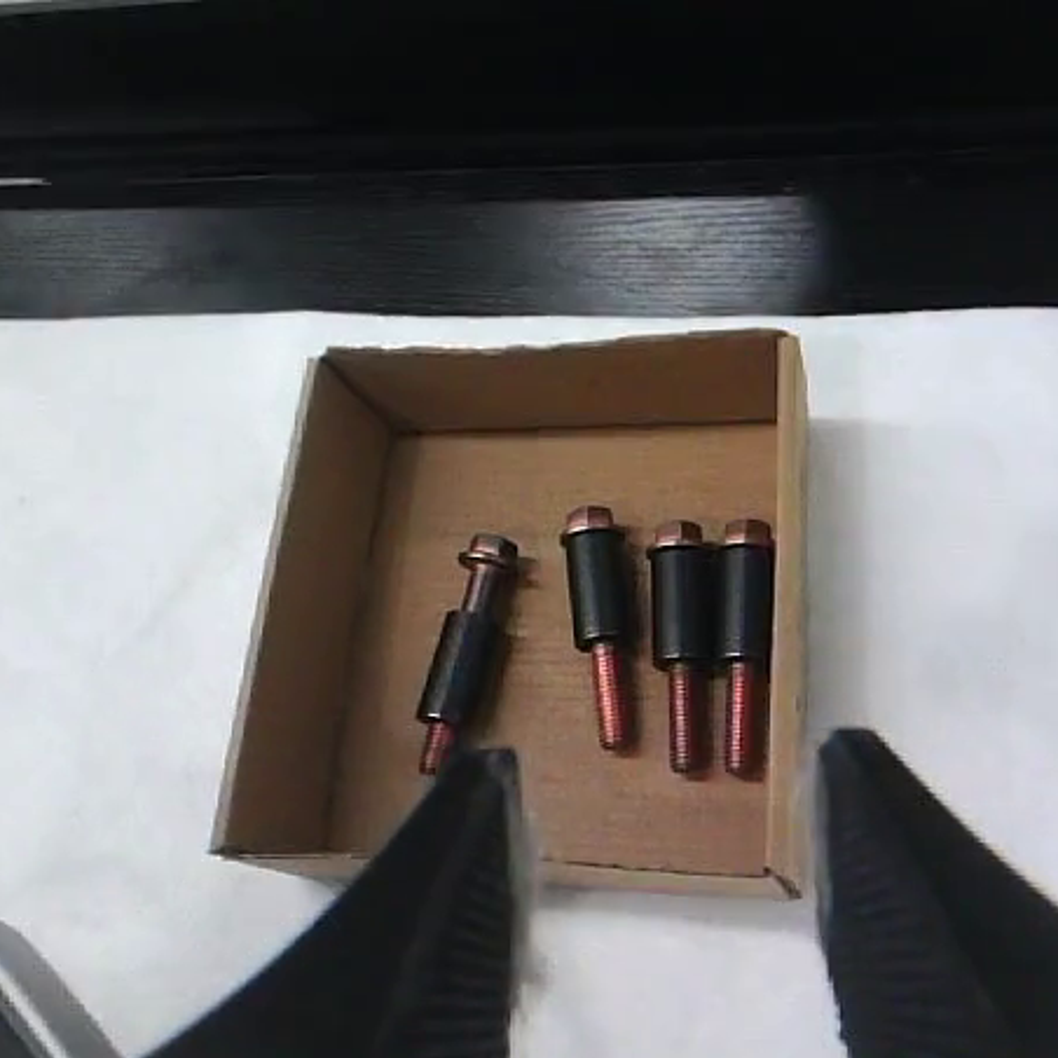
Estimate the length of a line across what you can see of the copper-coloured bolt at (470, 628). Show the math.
Actual size ≈ 7.9 cm
Opposite edges: (431, 773), (497, 533)
Apparent size = √((497 - 431)² + (773 - 533)²) = 249 px
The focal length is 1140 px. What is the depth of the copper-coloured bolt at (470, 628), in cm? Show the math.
Distance = focal length · actual size / apparent size = 1140 · 7.9 / 249 = 36.2 cm
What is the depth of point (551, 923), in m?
0.33
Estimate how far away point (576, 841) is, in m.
0.34
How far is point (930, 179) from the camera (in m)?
0.41
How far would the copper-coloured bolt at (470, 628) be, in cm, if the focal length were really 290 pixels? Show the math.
Distance = focal length · actual size / apparent size = 290 · 7.9 / 249 = 9.2 cm
